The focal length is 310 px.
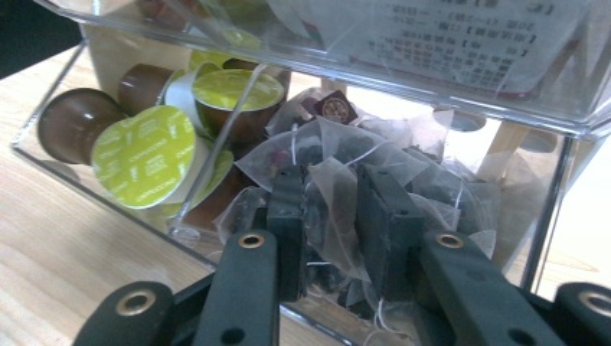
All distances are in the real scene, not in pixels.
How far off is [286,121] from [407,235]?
0.373 ft

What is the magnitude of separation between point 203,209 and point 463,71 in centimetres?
12.9

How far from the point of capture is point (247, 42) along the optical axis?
13.9cm

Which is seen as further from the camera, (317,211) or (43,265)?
(43,265)

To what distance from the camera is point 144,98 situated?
0.203m

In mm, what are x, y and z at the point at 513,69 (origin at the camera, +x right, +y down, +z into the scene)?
(56, -28, 82)

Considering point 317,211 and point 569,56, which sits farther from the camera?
point 317,211

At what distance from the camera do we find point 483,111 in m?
0.098

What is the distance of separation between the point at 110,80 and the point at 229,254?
0.201m

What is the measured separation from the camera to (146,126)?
0.157 m

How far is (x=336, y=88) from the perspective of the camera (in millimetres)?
184

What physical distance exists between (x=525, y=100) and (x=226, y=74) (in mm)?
154

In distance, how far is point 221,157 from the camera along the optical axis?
0.165 meters

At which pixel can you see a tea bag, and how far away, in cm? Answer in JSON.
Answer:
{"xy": [339, 216], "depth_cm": 11.6}

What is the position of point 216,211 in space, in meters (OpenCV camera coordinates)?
(-0.046, 0.020, 0.165)

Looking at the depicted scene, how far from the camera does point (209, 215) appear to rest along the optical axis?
0.162 meters

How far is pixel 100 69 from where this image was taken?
206 mm
